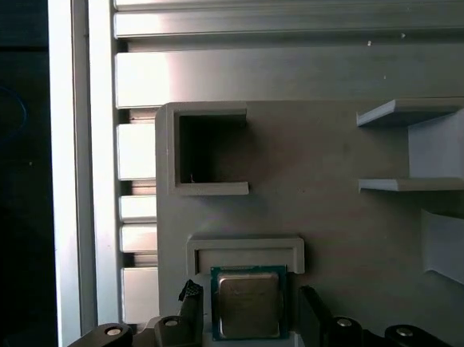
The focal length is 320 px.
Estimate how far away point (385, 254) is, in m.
0.168
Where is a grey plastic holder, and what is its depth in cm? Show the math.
Location: (438, 124)
Edge pixels: (414, 99), (417, 189)
Span in the image = √((417 − 414)² + (189 − 99)²) = 90 px
Real span ≈ 3.8 cm
Distance = focal length × real span / span in the image = 320 × 3.8 / 90 = 13.5 cm
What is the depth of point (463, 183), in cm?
12.8
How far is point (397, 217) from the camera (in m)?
0.168
